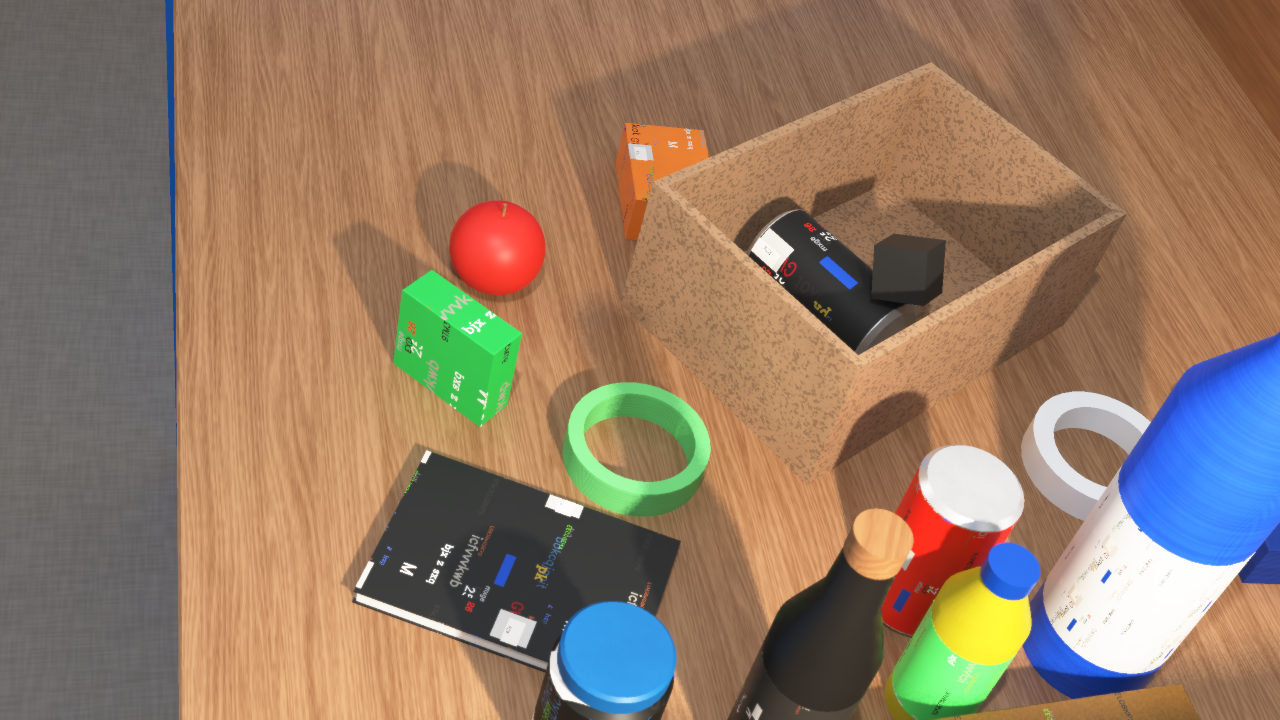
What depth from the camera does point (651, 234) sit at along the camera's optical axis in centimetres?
109.4

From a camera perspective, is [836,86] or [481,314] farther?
[836,86]

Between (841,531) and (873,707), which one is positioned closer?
(873,707)

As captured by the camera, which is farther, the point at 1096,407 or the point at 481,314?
the point at 1096,407

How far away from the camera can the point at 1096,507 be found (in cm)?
94.1

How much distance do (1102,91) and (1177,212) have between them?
16.8 centimetres

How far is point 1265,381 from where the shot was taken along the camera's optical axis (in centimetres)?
81.7

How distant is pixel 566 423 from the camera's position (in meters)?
1.066

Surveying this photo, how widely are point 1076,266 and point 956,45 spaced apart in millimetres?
400

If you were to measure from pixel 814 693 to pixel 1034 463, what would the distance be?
1.231 feet

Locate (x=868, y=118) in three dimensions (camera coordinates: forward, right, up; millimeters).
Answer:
(1209, 177, 187)

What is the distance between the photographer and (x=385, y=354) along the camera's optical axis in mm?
1076

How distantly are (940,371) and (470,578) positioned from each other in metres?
0.372

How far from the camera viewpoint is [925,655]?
35.89 inches

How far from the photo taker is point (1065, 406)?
1.140 metres

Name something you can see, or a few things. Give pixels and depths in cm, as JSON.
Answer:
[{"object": "bottle", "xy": [829, 631], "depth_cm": 78.4}]

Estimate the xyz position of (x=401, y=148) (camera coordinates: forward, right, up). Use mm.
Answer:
(1225, -187, 166)

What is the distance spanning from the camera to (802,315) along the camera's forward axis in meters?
1.008
